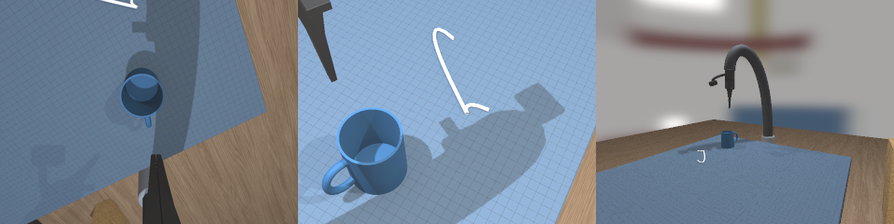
What depth does the camera see the mug at pixel (x=142, y=94) at?
36.0cm
How far into the scene is the spot at pixel (x=222, y=119), counting from the camera?
39.5cm
Please estimate how far the mug at pixel (x=142, y=94) lies from the spot at pixel (x=160, y=44).
10.8cm
